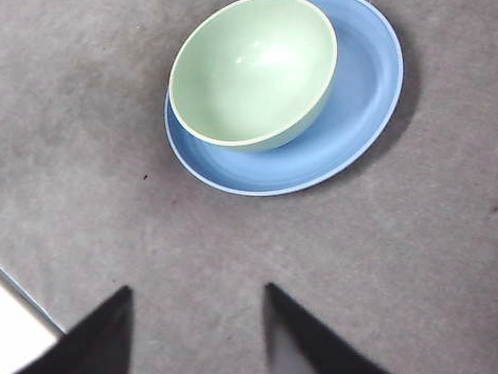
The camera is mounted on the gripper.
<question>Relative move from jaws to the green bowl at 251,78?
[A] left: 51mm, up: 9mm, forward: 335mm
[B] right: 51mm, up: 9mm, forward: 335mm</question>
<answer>[B] right: 51mm, up: 9mm, forward: 335mm</answer>
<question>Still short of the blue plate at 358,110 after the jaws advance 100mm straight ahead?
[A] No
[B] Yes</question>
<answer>[B] Yes</answer>
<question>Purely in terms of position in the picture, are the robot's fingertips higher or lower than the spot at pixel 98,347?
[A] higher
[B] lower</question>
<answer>[A] higher</answer>
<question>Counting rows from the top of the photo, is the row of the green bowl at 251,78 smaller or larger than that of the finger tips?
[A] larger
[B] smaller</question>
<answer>[B] smaller</answer>
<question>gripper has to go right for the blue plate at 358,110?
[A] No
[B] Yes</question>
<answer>[B] Yes</answer>
